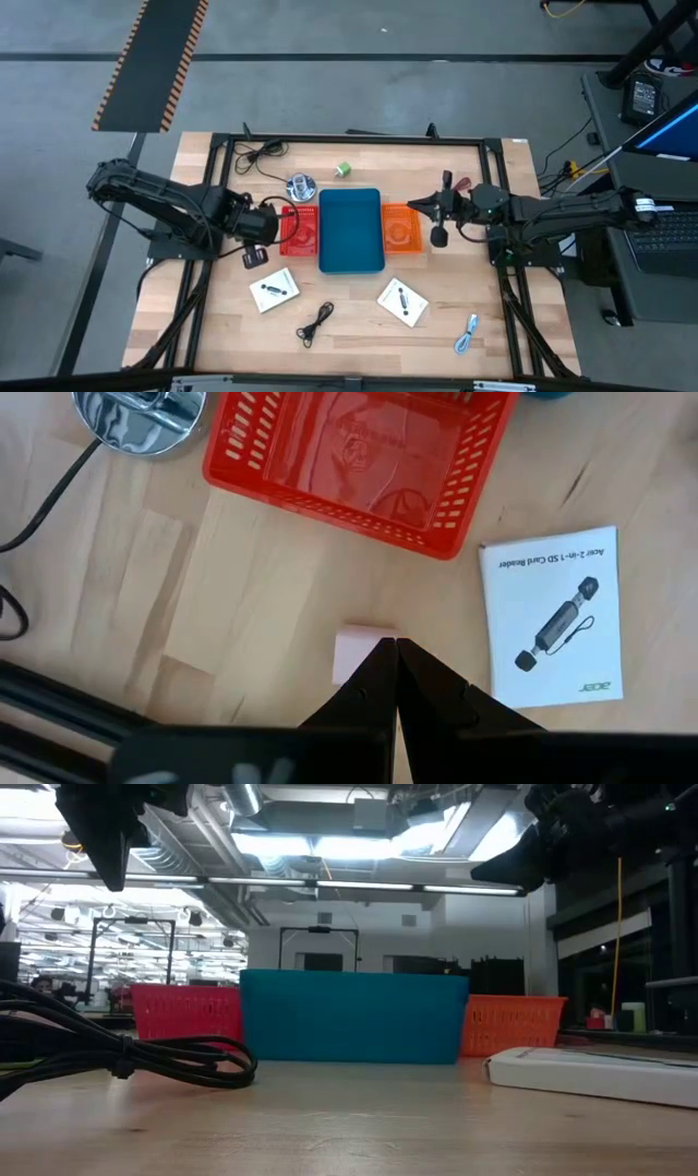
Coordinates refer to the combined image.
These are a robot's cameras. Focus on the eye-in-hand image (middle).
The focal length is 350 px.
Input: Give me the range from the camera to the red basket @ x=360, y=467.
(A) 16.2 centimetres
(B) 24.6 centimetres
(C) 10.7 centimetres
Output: B
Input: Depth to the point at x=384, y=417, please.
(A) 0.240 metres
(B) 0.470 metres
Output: A
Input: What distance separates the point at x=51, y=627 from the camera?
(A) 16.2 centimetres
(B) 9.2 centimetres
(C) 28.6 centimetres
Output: C
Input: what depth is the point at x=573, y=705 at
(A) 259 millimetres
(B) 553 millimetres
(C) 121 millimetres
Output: A
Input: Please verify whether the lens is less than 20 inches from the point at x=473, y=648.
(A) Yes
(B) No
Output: A
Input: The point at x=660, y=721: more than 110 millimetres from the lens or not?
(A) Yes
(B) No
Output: A
